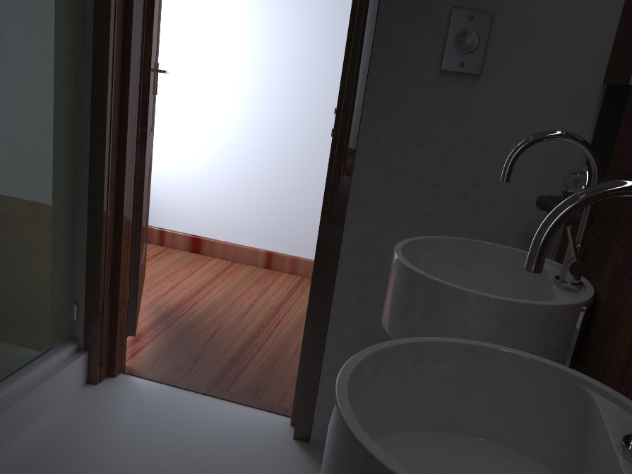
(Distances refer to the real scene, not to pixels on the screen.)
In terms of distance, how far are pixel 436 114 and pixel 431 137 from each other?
0.21 feet

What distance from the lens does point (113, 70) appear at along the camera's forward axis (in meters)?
1.97

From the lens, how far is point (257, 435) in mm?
2101

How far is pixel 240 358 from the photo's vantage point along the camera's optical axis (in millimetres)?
2594

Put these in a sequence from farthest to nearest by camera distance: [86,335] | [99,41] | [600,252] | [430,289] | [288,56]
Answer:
1. [288,56]
2. [86,335]
3. [99,41]
4. [600,252]
5. [430,289]

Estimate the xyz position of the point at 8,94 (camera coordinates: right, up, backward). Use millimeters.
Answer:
(-827, 384, -1674)

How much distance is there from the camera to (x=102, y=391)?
2218 mm

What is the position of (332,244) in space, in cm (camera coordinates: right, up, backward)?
(5, -2, -191)

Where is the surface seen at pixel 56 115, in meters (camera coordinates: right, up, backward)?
(-0.79, 0.37, -1.89)

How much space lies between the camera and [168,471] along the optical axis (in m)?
1.86

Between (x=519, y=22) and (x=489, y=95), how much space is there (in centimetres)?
19

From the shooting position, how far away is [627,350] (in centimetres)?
102

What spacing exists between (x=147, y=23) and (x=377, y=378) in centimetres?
161

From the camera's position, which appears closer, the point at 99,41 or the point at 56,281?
the point at 99,41

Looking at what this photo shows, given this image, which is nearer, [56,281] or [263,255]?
[56,281]

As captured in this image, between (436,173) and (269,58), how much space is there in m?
1.90

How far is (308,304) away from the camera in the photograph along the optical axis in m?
2.06

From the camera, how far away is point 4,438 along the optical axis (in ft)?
6.04

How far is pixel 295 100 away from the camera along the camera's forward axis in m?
3.44

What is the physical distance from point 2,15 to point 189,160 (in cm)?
207

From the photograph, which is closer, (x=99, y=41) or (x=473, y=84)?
(x=473, y=84)

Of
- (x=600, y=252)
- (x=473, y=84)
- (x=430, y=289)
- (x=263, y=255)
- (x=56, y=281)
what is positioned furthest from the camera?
(x=263, y=255)

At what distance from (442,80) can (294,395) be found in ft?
4.23
